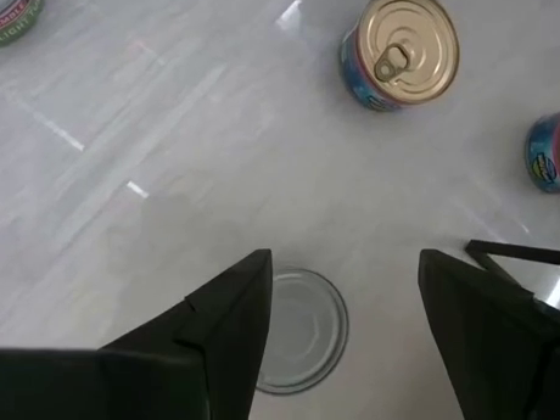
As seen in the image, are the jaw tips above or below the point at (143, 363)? above
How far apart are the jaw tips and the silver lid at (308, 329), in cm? about 17.4 centimetres
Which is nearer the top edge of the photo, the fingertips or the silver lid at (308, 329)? the fingertips
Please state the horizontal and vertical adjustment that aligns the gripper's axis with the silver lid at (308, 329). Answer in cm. left: 1.2 centimetres, down: 11.7 centimetres
